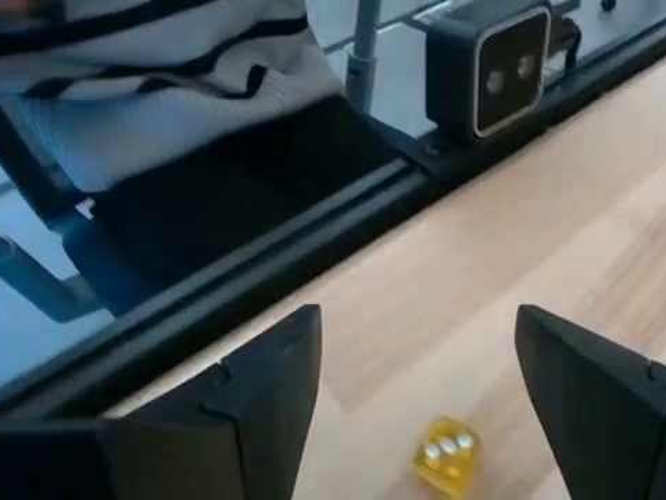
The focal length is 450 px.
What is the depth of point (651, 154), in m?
0.196
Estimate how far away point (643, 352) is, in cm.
13.3
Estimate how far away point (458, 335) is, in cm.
14.1
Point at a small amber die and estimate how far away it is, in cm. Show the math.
Location: (447, 459)
Edge pixels: (422, 443), (475, 469)
Apparent size = sqrt((475 - 422)^2 + (469 - 443)^2) = 59 px
Physical size: about 1.4 cm
Depth = focal length * physical size / apparent size = 450 * 1.4 / 59 = 10.7 cm
